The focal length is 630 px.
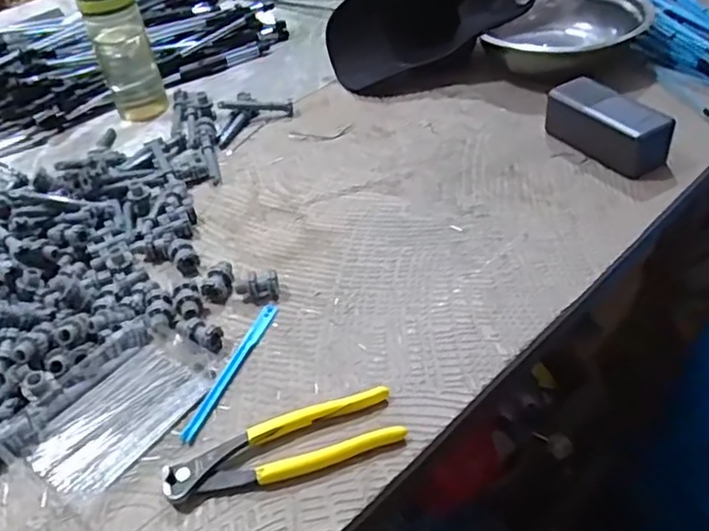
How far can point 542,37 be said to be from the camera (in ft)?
2.747

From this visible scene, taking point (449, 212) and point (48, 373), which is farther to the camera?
point (449, 212)

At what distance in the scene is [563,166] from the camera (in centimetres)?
64.9

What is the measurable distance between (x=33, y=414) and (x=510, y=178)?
1.576 ft

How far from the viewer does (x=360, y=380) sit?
490mm

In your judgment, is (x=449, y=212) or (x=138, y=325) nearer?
(x=138, y=325)

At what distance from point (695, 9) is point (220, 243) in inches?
23.76

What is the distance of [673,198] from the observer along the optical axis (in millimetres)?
587

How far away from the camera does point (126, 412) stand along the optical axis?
488 millimetres

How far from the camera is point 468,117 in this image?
741mm

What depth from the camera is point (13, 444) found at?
467 millimetres

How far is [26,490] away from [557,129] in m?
0.590

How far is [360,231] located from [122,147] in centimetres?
34.7

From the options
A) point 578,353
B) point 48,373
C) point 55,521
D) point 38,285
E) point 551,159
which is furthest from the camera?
point 578,353

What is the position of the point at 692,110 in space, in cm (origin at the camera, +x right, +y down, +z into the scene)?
(36.1, -16.5, 67.8)

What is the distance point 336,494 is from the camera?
423 mm

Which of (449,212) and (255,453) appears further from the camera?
(449,212)

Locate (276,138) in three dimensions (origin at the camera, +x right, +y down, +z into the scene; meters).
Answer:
(-0.094, -0.153, 0.763)

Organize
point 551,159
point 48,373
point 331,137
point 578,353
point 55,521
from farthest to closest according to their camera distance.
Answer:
1. point 578,353
2. point 331,137
3. point 551,159
4. point 48,373
5. point 55,521

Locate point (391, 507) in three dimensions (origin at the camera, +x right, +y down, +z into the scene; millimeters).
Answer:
(50, 324, 849)

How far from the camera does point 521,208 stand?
61.3 centimetres

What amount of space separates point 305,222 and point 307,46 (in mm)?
391

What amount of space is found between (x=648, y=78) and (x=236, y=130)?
493 mm
